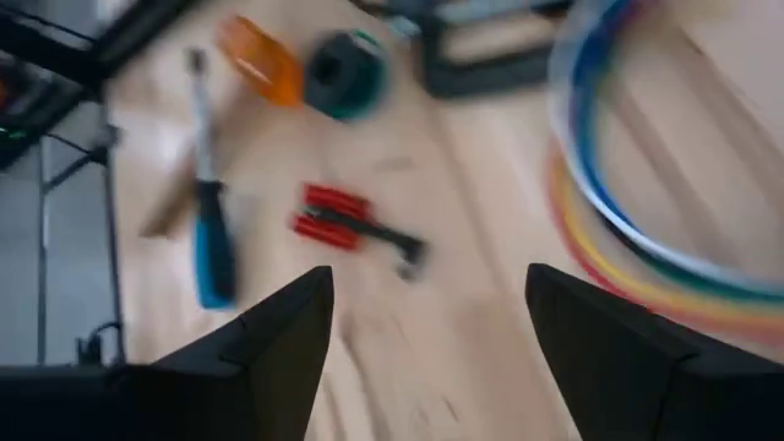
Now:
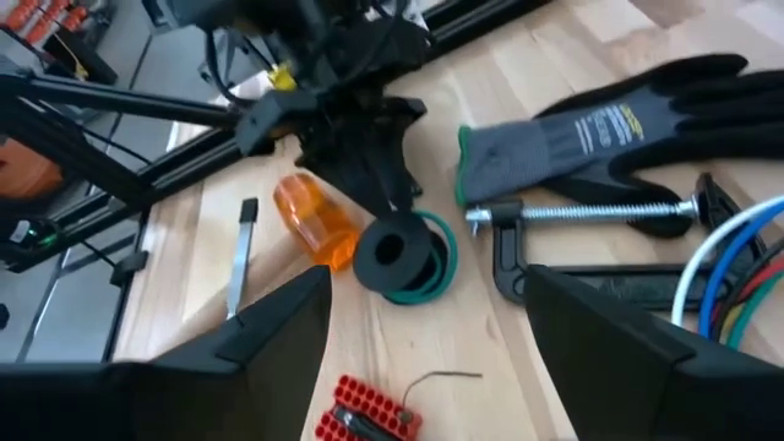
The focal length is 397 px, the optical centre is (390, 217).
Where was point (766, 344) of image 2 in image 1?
[629, 91]
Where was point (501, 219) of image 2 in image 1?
[428, 28]
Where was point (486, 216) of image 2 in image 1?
[414, 27]
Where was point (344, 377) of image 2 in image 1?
[308, 185]
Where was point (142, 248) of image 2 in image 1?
[108, 122]
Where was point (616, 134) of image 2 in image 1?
out of view
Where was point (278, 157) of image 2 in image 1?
[216, 9]
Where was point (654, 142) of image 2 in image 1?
out of view
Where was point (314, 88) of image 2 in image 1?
out of view
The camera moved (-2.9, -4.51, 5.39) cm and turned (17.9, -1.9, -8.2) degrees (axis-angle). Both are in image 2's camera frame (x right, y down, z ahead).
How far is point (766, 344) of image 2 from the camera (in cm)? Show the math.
Same point in image 1: (629, 91)
Lens distortion: small
Without the rotation = (629, 91) rotated by (-17.9, 1.9, 8.2) degrees = (645, 253)
Shift in x = 645 - 766 = -121 px
Pixels from centre = 645 - 390 = 255 px
Depth = (focal length × move right - pixels from centre × move ahead) / shift = (397 × (-2.9) - 255 × 5.39) / (-121) = (-1151.3 - 1374.45) / (-121) = -2525.75 / (-121) = 20.9 cm
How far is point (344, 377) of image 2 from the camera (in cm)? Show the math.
Same point in image 1: (308, 185)
Lens distortion: small
Without the rotation = (308, 185) rotated by (-17.9, 1.9, 8.2) degrees = (317, 299)
Shift in y = 299 - 377 = -78 px
Pixels from centre = 299 - 217 = 82 px
Depth = (focal length × move down - pixels from centre × move ahead) / shift = (397 × (-4.51) - 82 × 5.39) / (-78) = (-1790.47 - 441.98) / (-78) = -2232.45 / (-78) = 28.6 cm
